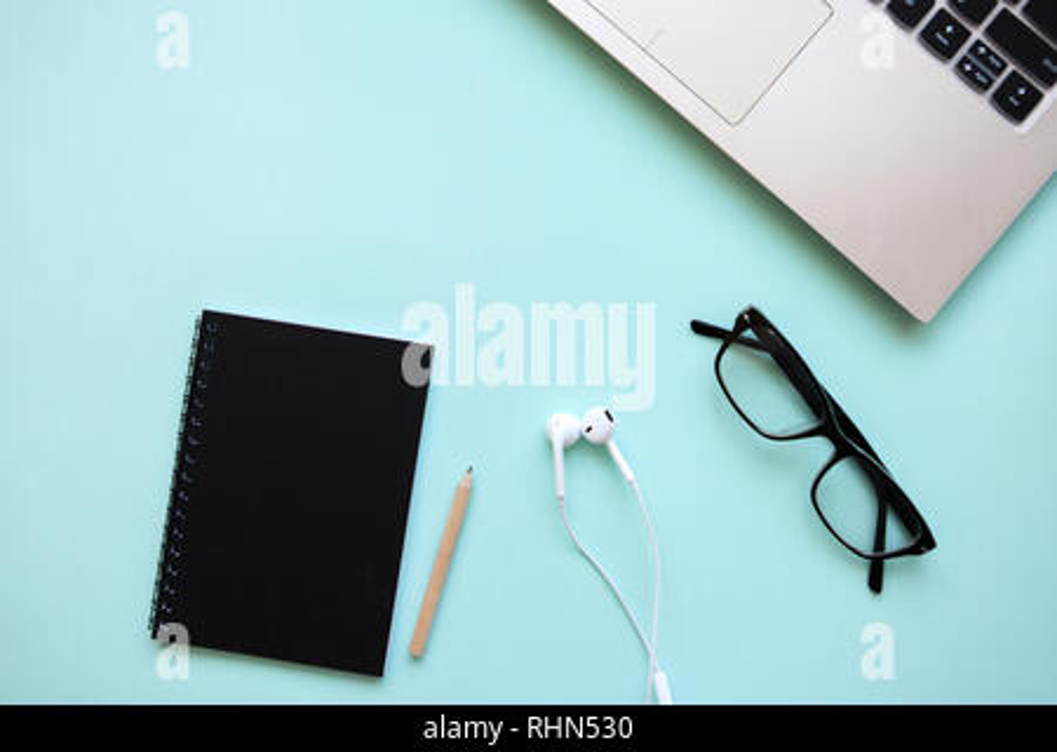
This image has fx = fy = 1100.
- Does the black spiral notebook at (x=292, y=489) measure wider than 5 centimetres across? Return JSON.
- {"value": true}
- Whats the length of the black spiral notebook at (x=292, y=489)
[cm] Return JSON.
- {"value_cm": 14.7}
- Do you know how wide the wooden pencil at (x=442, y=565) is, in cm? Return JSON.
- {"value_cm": 0.8}
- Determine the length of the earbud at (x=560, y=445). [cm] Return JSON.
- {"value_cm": 3.8}
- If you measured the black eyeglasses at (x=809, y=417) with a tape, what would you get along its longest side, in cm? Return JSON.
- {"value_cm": 14.2}
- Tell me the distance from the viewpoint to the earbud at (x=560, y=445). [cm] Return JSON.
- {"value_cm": 49.2}
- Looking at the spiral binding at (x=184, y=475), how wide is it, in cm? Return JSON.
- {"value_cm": 1.0}
